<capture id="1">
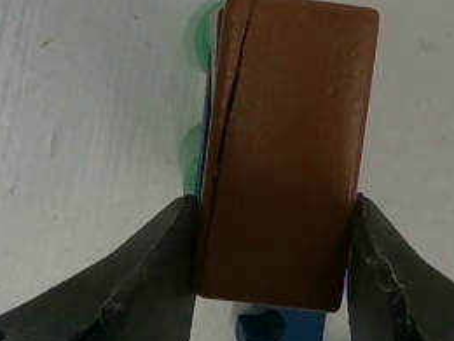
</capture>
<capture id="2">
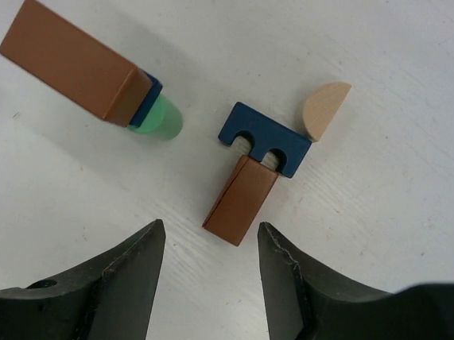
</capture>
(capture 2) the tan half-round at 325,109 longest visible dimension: 37 mm
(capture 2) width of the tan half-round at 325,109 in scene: 22 mm
